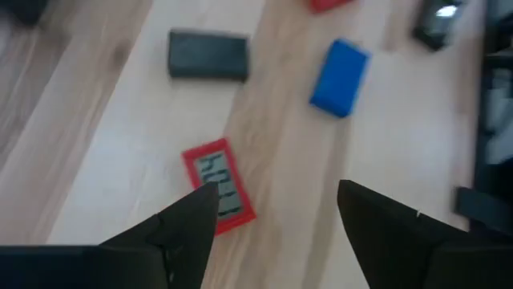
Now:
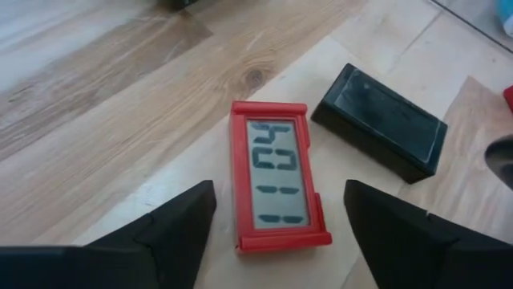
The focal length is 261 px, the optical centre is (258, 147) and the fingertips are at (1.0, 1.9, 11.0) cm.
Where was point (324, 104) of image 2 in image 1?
[172, 67]
